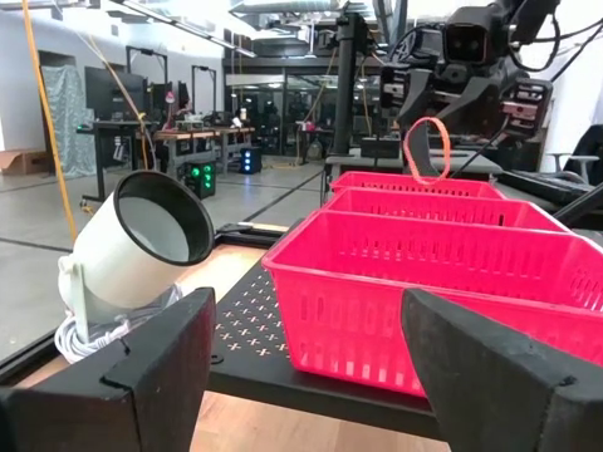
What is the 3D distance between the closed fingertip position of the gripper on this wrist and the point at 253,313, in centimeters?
23.5

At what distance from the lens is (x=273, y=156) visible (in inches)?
245.92

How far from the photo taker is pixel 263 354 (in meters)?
0.279

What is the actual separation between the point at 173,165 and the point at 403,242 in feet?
14.230

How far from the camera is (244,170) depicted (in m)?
5.938

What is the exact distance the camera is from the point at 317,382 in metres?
0.252

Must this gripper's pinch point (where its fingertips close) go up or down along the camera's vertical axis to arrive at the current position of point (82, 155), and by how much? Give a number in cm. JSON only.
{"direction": "up", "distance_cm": 92.1}

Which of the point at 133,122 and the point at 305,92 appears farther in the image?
the point at 305,92

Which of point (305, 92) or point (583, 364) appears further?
point (305, 92)

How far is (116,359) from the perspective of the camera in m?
0.064

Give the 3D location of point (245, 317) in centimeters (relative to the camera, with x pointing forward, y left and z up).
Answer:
(32.8, 4.6, -7.4)

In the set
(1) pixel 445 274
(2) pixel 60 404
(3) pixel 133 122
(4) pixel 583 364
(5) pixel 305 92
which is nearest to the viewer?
(2) pixel 60 404

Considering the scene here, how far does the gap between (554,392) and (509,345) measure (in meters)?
0.014

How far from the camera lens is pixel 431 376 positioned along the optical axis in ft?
0.302

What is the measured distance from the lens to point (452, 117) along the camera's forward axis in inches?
16.65

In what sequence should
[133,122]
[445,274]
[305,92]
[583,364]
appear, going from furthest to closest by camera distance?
[305,92] > [133,122] > [445,274] > [583,364]

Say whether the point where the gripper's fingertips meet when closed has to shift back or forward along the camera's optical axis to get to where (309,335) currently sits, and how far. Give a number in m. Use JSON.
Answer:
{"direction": "forward", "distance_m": 0.133}

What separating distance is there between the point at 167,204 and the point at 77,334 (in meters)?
0.167

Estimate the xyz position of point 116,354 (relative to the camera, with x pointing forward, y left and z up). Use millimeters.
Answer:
(66, 31, -22)

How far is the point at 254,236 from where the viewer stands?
2.726 feet

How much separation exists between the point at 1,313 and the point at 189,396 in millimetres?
2823

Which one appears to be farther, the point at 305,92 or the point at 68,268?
the point at 305,92

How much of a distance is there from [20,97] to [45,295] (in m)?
3.783

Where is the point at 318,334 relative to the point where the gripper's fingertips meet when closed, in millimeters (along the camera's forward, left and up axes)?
(131, -7, -44)

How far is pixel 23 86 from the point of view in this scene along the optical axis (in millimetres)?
4940

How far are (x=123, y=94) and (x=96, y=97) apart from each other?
29.5cm

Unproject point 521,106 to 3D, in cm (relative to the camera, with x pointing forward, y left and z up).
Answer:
(41.9, -21.8, 11.9)
